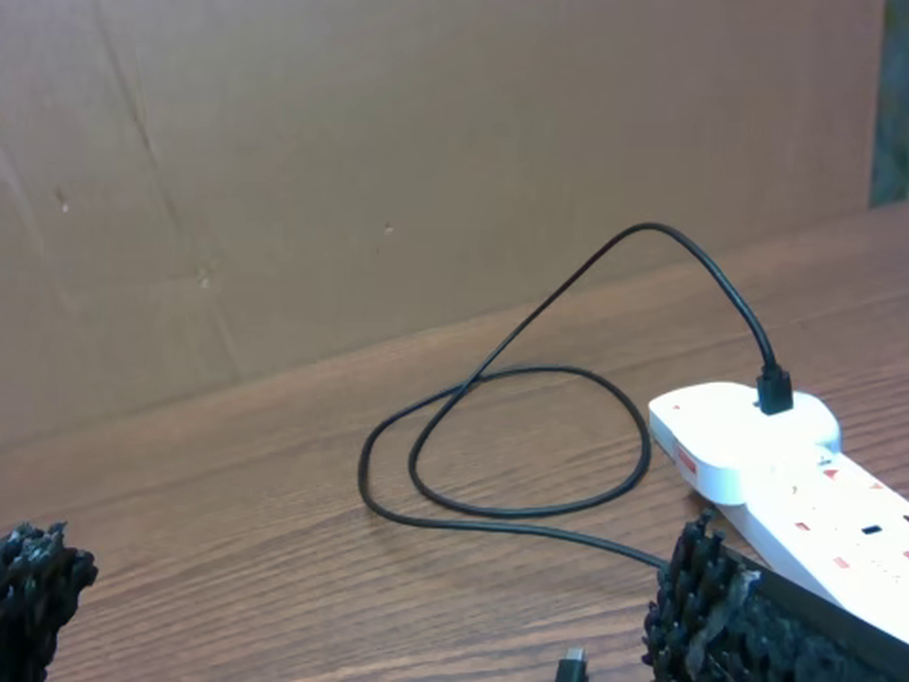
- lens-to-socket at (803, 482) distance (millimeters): 291
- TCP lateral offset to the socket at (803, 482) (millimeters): right: 205
